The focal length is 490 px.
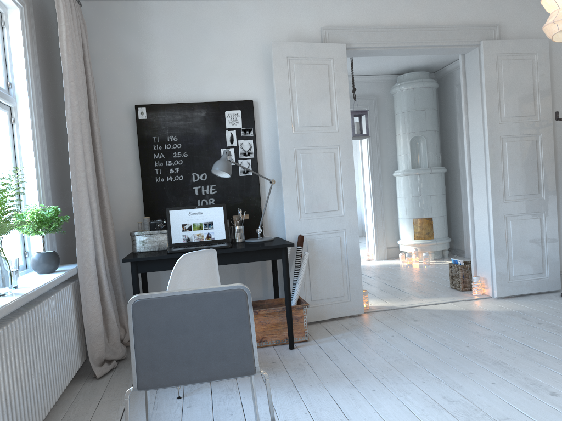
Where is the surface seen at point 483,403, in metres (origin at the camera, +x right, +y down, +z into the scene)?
(1.00, 0.91, 2.41)

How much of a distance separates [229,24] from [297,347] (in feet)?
8.72

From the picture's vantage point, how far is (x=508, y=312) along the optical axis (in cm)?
400

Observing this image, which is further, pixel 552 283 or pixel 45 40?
pixel 552 283

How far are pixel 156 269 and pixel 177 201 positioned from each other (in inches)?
32.3

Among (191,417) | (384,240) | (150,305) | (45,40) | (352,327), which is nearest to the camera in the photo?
(150,305)

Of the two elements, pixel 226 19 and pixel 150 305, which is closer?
pixel 150 305

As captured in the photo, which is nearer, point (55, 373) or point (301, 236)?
point (55, 373)

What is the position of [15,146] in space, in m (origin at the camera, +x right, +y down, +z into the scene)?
(-1.60, -0.44, 2.93)

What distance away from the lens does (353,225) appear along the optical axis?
420 centimetres

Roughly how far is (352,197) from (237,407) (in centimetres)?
218

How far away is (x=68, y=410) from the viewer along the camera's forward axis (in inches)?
106

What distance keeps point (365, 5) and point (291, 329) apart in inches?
112

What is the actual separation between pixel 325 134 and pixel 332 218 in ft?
2.36

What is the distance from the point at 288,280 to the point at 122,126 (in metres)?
1.84

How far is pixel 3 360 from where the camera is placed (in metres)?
1.94

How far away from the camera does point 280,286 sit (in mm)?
4183

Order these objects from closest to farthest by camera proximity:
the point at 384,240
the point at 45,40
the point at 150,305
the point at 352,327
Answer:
the point at 150,305
the point at 45,40
the point at 352,327
the point at 384,240

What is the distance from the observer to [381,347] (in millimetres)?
3366

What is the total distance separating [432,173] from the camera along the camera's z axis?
6956 millimetres

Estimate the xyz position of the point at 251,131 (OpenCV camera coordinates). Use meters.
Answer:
(-0.25, -0.73, 4.04)

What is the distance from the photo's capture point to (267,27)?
409 centimetres

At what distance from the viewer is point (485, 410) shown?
2.33 metres
